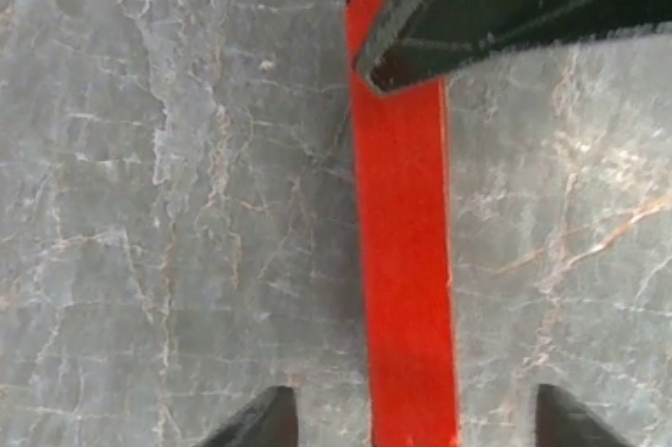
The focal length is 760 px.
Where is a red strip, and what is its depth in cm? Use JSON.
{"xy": [397, 120], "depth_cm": 19.6}
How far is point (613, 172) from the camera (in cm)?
28.0
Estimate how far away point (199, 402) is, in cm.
28.9
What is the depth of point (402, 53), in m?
0.153
